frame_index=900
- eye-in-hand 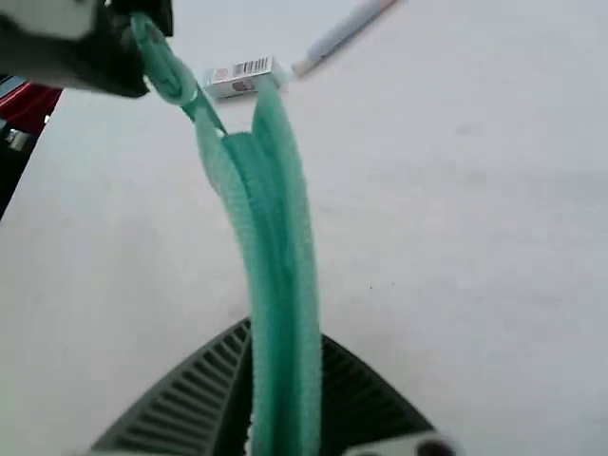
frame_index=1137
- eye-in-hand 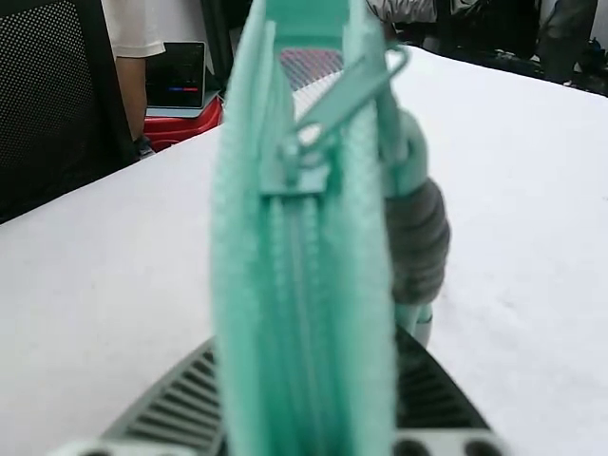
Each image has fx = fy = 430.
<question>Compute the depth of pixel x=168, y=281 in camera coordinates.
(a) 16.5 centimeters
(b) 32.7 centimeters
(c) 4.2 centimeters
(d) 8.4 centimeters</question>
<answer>b</answer>
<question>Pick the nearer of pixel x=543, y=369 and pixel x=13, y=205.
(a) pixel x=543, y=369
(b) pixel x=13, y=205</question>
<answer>a</answer>
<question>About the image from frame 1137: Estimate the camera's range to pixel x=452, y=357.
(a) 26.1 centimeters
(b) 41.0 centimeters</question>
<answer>a</answer>
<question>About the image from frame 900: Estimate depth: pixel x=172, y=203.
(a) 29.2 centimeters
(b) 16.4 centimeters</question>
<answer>a</answer>
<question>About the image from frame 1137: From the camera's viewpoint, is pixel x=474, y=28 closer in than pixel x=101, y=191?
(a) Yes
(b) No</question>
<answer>b</answer>
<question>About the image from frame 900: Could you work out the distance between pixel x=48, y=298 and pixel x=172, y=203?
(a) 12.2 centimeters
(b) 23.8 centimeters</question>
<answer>a</answer>
